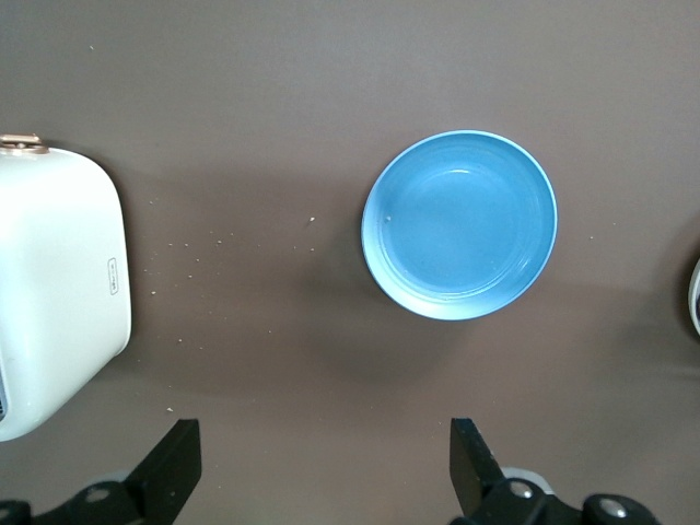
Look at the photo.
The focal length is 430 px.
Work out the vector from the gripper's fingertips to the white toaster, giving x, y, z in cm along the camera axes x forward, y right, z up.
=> 18.1, -22.8, 5.8
